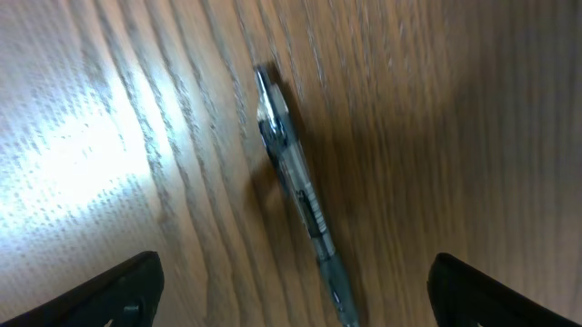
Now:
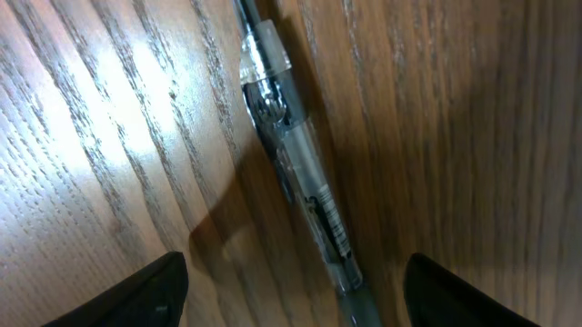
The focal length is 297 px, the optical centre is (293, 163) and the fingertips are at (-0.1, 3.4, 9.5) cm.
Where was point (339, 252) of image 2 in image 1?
[319, 229]
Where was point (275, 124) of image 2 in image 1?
[278, 145]
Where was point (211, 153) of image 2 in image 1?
[234, 165]
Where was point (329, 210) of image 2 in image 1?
[312, 199]
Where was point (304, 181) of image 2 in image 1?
[295, 180]
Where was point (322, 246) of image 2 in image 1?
[307, 226]
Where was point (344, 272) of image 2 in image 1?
[322, 244]
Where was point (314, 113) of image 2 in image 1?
[301, 136]
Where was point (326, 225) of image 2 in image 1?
[310, 210]
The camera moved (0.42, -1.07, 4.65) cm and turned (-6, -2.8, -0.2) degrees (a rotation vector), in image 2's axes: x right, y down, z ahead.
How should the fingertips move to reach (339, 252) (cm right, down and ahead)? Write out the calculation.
Match in image 1: (319, 229)
Lens distortion: small
Without the rotation = (319, 229) rotated by (6, 2.8, 0.2) degrees = (333, 197)
Disparity in y = 197 - 252 = -55 px
Pixels from centre = 197 - 163 = 34 px
Depth = (focal length · move down - pixels from centre · move ahead) / disparity = (297 · (-1.07) - 34 · 4.65) / (-55) = (-317.79 - 158.1) / (-55) = -475.89 / (-55) = 8.7 cm
Right of the camera = (x - centre x) · depth / focal length = (339 - 293) · 8.7 / 297 = 1.3 cm
Down from the camera = (y - centre y) · depth / focal length = (252 - 163) · 8.7 / 297 = 2.6 cm
Offset = (right, down, depth) - fingertips = (1.3, 2.6, 8.7) - (-0.1, 3.4, 9.5) = (1.4, -0.8, -0.8) cm
Would closing now pinch that exact spot? maybe
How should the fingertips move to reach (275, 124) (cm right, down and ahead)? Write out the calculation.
Match in image 1: (278, 145)
Lens distortion: small, but there's too little parallax to triangulate reliably
Estimated depth ≈ 7.6 cm
Right of the camera = (x - centre x) · depth / focal length = (275 - 293) · 7.6 / 297 = -0.5 cm
Down from the camera = (y - centre y) · depth / focal length = (124 - 163) · 7.6 / 297 = -1.0 cm
Offset = (right, down, depth) - fingertips = (-0.5, -1.0, 7.6) - (-0.1, 3.4, 9.5) = (-0.4, -4.4, -1.9) cm
Would closing now pinch that exact spot? no
